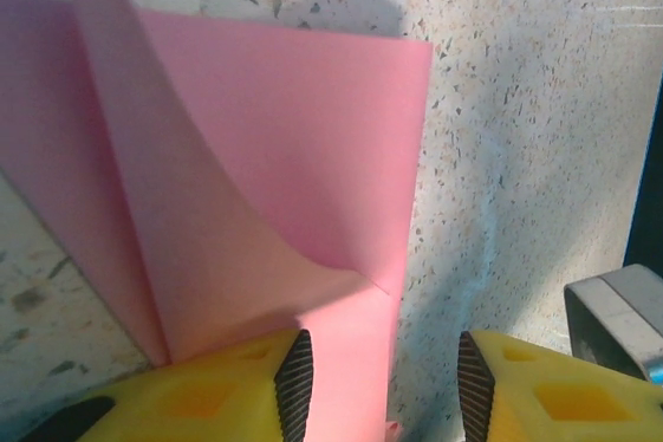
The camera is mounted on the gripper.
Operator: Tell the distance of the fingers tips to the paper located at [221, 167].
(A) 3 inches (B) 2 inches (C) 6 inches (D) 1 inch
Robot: (B) 2 inches
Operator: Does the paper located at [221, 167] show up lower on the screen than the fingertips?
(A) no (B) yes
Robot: (A) no
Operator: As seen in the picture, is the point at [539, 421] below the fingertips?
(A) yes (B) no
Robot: (A) yes
